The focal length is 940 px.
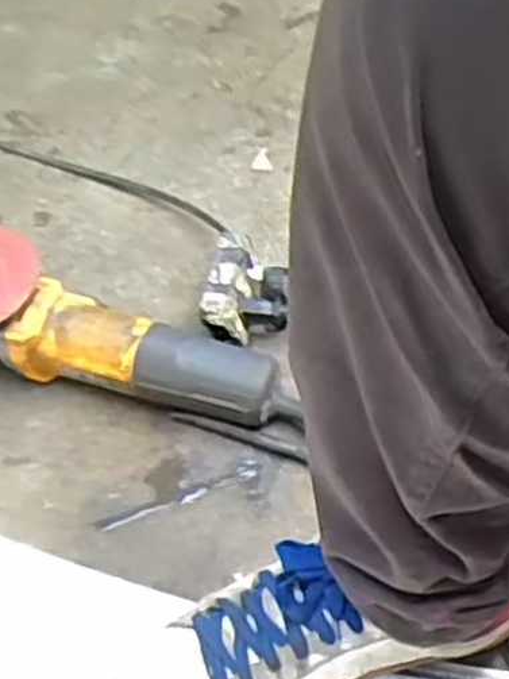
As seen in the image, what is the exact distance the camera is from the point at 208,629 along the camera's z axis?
0.556 metres

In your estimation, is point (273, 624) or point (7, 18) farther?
point (7, 18)

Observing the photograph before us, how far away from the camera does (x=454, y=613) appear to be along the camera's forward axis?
1.533ft

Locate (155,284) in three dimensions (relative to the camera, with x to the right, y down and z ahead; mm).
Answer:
(-87, -48, 844)

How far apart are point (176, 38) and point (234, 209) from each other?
0.274m

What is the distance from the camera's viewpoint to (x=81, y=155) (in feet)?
3.160

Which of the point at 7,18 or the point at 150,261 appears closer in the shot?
the point at 150,261

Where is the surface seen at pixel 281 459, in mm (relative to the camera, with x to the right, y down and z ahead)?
(21, 92, 711)

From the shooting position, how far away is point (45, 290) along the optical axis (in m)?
0.750

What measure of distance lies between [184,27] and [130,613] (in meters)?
0.683

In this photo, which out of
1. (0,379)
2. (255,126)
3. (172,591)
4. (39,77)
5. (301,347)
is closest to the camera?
(301,347)

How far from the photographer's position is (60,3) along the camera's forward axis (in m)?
1.137

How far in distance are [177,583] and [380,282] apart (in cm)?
40.8

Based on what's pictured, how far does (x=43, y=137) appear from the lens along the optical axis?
0.996 metres

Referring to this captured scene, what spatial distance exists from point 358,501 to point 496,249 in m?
0.188

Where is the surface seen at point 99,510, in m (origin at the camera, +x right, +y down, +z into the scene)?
(-0.118, 0.131, 0.711)

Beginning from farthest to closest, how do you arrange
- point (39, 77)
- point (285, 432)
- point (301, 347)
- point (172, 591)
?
point (39, 77) > point (285, 432) > point (172, 591) > point (301, 347)

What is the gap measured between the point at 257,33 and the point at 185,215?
0.238 meters

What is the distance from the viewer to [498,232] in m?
0.270

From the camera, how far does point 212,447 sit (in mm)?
726

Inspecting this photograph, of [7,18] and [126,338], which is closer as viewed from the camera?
[126,338]

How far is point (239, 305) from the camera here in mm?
754
